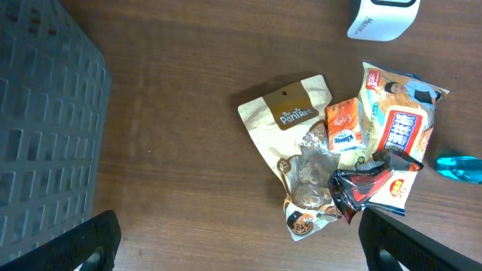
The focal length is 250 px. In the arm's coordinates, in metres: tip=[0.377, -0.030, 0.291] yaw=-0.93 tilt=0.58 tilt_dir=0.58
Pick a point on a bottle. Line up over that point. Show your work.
Bottle: at (461, 168)
Spot straight below the gripper: (233, 180)
Offset right in the picture ≈ 0.346 m
Offset up in the picture ≈ 0.022 m
Picture right, in the arm's axes = (cos(yaw), sin(yaw)) = (cos(-0.93), sin(-0.93)) = (0.598, -0.802)
Picture up, in the arm's axes = (-sin(yaw), cos(yaw)) = (0.802, 0.598)
Move = offset right × picture right + offset up × picture up = 0.346 × (0.598, -0.802) + 0.022 × (0.802, 0.598) = (0.225, -0.264) m
Target = tip + move = (0.377, -0.030) + (0.225, -0.264) = (0.602, -0.294) m
Distance to move = √(0.225² + (-0.264)²) = 0.347 m
Lined up before the move (within 0.02 m)? 0.347 ≥ 0.02, so no
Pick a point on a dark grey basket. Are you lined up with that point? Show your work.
Dark grey basket: at (54, 72)
Spot straight below the gripper: (233, 180)
Offset right in the picture ≈ -0.189 m
Offset up in the picture ≈ 0.117 m
Picture right, in the arm's axes = (cos(yaw), sin(yaw)) = (cos(-0.93), sin(-0.93)) = (0.598, -0.802)
Picture up, in the arm's axes = (-sin(yaw), cos(yaw)) = (0.802, 0.598)
Move = offset right × picture right + offset up × picture up = -0.189 × (0.598, -0.802) + 0.117 × (0.802, 0.598) = (-0.019, 0.222) m
Target = tip + move = (0.377, -0.030) + (-0.019, 0.222) = (0.358, 0.192) m
Distance to move = √((-0.019)² + 0.222²) = 0.223 m
Lined up (within 0.02 m)? 0.223 ≥ 0.02, so no
